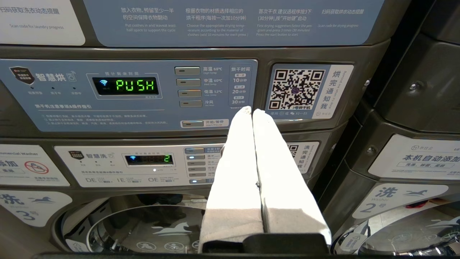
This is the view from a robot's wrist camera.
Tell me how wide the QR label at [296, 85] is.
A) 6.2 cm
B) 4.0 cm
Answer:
A) 6.2 cm
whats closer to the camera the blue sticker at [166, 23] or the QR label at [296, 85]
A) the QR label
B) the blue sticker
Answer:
B) the blue sticker
